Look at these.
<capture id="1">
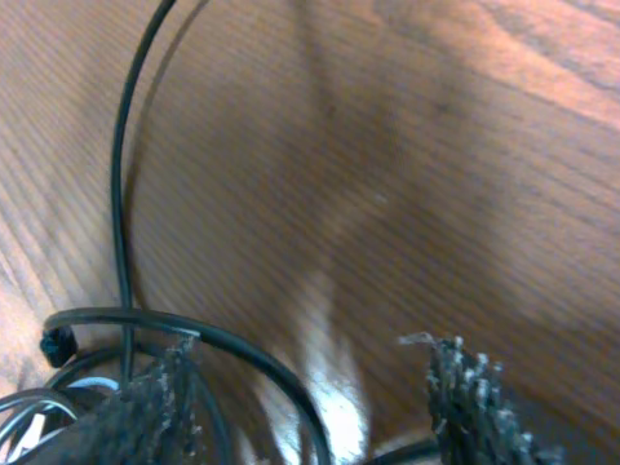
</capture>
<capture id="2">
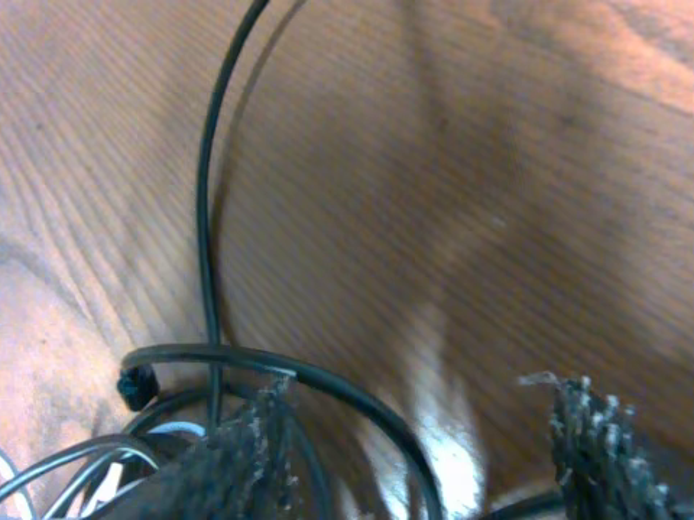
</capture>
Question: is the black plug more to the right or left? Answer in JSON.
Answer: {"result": "left"}

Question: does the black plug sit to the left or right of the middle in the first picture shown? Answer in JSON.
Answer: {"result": "left"}

